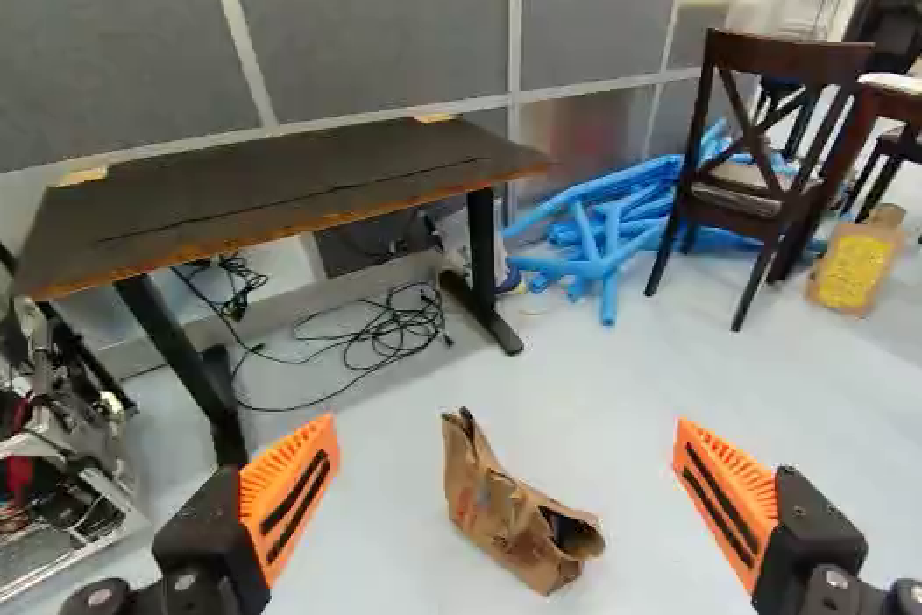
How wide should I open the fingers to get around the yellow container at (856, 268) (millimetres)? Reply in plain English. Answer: To fit around the yellow container at (856, 268), the fingers should spread 240 millimetres.
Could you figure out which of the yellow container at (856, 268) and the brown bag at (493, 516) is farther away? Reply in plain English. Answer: Of the yellow container at (856, 268) and the brown bag at (493, 516), the camera is farther from the yellow container.
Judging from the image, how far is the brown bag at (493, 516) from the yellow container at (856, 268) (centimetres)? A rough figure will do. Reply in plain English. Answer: The distance separating the brown bag at (493, 516) and the yellow container at (856, 268) is roughly 166 centimetres.
